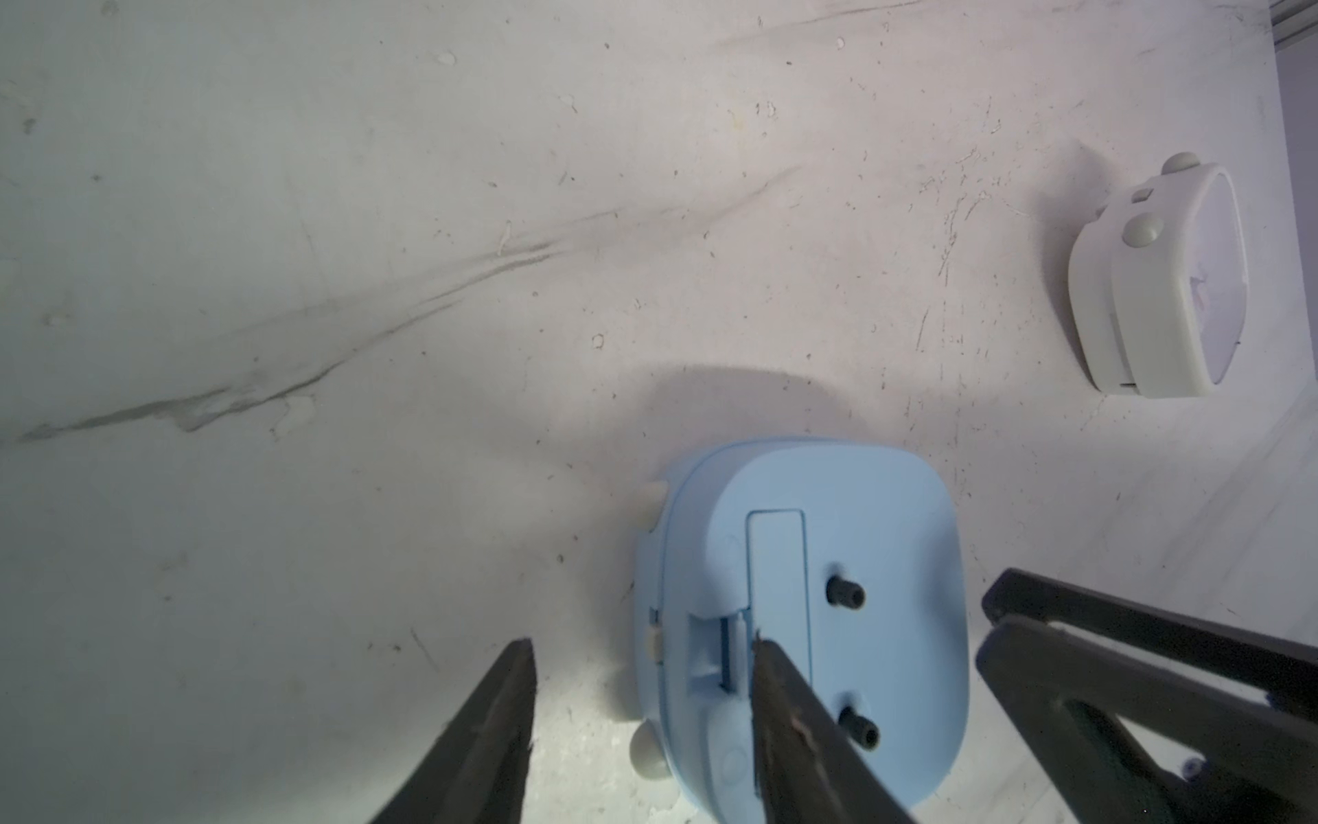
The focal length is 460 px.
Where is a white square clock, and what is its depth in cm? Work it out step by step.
Position in the image: (1157, 284)
Edges: (1149, 178), (1167, 398)
Size in pixels = √((1167 - 1149)² + (398 - 178)²) = 221 px
Physical size ≈ 9.9 cm
Depth = focal length · physical size / size in pixels = 460 · 9.9 / 221 = 20.6 cm
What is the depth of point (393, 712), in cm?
11.0
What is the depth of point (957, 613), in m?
0.131
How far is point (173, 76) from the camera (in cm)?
10.4
